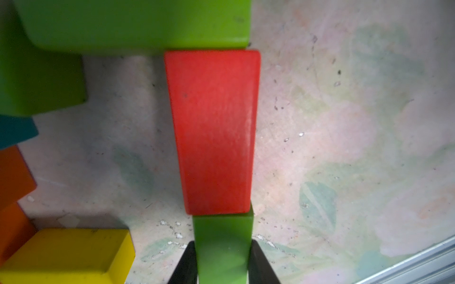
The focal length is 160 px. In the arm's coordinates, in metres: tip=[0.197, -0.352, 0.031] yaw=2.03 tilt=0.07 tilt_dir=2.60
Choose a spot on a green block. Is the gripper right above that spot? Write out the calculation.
Green block: at (221, 232)
Going straight down, the gripper lands at: (224, 238)
Error right in the picture ≈ -0.002 m
Error up in the picture ≈ 0.021 m
Picture right, in the arm's axes = (cos(yaw), sin(yaw)) = (cos(2.03), sin(2.03)) = (-0.443, 0.896)
Picture up, in the arm's axes = (-sin(yaw), cos(yaw)) = (-0.896, -0.443)
Move = error right * picture right + error up * picture up = -0.002 * (-0.443, 0.896) + 0.021 * (-0.896, -0.443) = (-0.018, -0.011) m
Target = tip + move = (0.197, -0.352) + (-0.018, -0.011) = (0.179, -0.363) m
Length of the move = sqrt((-0.018)^2 + (-0.011)^2) = 0.021 m
Lined up (within 0.02 m)? 0.021 >= 0.02, so no
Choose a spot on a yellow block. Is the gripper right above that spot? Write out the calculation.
Yellow block: at (64, 255)
Going straight down, the gripper lands at: (224, 238)
Error right in the picture ≈ -0.093 m
Error up in the picture ≈ -0.006 m
Picture right, in the arm's axes = (cos(yaw), sin(yaw)) = (cos(2.03), sin(2.03)) = (-0.443, 0.896)
Picture up, in the arm's axes = (-sin(yaw), cos(yaw)) = (-0.896, -0.443)
Move = error right * picture right + error up * picture up = -0.093 * (-0.443, 0.896) + (-0.006) * (-0.896, -0.443) = (0.047, -0.081) m
Target = tip + move = (0.197, -0.352) + (0.047, -0.081) = (0.244, -0.433) m
Length of the move = sqrt(0.047^2 + (-0.081)^2) = 0.094 m
Lined up (within 0.02 m)? 0.094 >= 0.02, so no
